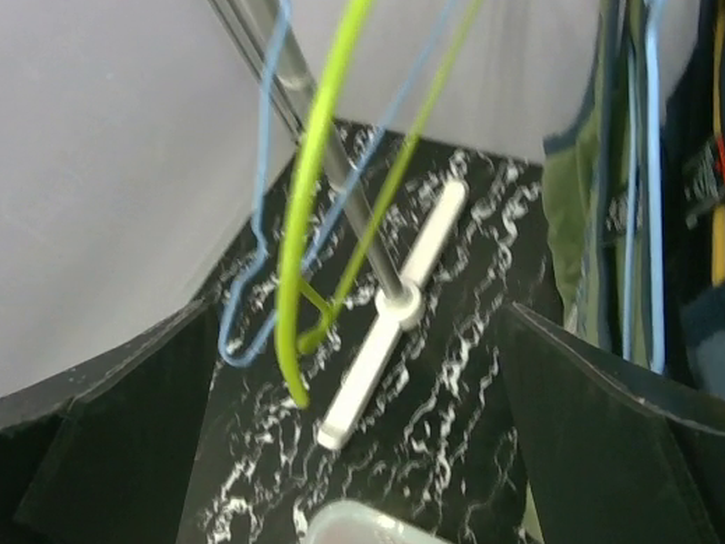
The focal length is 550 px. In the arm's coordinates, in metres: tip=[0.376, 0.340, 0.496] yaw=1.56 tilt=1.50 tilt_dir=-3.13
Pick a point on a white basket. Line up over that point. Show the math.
White basket: pixel (349, 537)
Going straight down, the gripper lands at: (515, 540)
Offset right in the image: about -0.140 m
Offset up in the image: about 0.000 m
Image right, in the arm's axes = (cos(yaw), sin(yaw)) = (cos(1.56), sin(1.56)) = (0.011, 1.000)
Image up, in the arm's axes = (-sin(yaw), cos(yaw)) = (-1.000, 0.011)
Move = offset right * image right + offset up * image up = -0.140 * (0.011, 1.000) + 0.000 * (-1.000, 0.011) = (-0.002, -0.140) m
New position = tip + move = (0.376, 0.340) + (-0.002, -0.140) = (0.374, 0.200) m
Length of the move = sqrt((-0.002)^2 + (-0.140)^2) = 0.140 m
Lined up before the move (within 0.02 m)? 0.140 >= 0.02, so no
